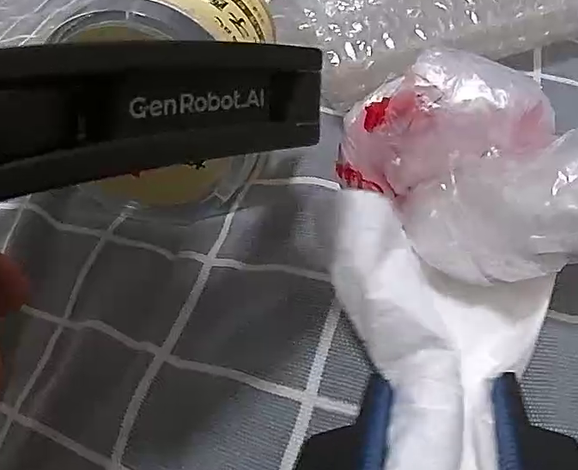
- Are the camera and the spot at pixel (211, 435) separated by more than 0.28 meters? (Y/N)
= N
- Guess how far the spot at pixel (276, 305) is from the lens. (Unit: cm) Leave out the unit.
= 16.0
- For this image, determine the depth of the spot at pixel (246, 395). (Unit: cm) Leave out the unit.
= 14.1
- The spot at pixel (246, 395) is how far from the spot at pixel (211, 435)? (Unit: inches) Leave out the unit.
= 0.6
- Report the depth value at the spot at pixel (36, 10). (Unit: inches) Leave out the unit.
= 15.9
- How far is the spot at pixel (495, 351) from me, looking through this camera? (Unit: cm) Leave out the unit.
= 12.1
